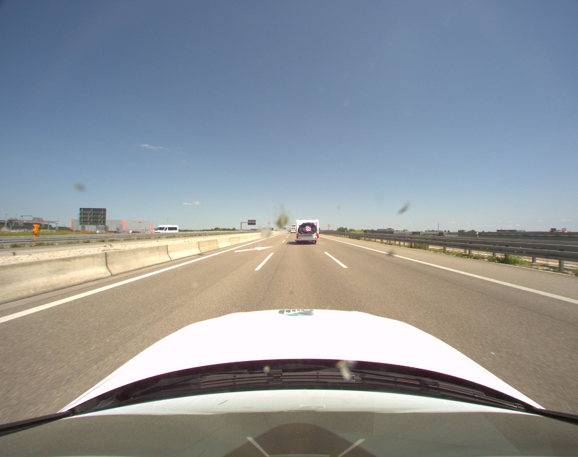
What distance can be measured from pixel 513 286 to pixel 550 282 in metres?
1.63

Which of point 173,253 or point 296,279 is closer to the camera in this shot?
point 296,279

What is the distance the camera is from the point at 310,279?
21.5ft

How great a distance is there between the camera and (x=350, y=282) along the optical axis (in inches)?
246

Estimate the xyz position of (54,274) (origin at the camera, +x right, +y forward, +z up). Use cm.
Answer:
(-637, 578, -125)

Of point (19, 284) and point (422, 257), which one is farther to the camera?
point (422, 257)

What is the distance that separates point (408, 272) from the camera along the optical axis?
7.43 meters

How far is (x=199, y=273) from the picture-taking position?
7695 mm

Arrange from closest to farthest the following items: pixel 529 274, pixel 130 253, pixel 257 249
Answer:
pixel 529 274
pixel 130 253
pixel 257 249

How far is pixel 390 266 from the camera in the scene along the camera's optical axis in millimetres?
8811

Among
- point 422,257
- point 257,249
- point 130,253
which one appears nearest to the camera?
point 130,253

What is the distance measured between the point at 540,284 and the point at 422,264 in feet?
11.7

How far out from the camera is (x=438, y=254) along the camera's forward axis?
1285 cm

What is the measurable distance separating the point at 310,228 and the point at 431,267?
1263 centimetres

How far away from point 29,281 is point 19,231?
147ft

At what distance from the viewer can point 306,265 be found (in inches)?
362

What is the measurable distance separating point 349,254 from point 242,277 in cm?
804

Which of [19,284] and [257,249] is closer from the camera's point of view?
[19,284]

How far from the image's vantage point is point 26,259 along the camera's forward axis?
5982 millimetres

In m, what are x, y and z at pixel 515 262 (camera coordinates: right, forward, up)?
(9.68, 9.43, -1.50)

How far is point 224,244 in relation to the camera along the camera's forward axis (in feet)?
63.6

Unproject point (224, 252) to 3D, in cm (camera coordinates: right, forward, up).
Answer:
(-465, 1461, -171)

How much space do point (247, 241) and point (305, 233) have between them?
421 inches
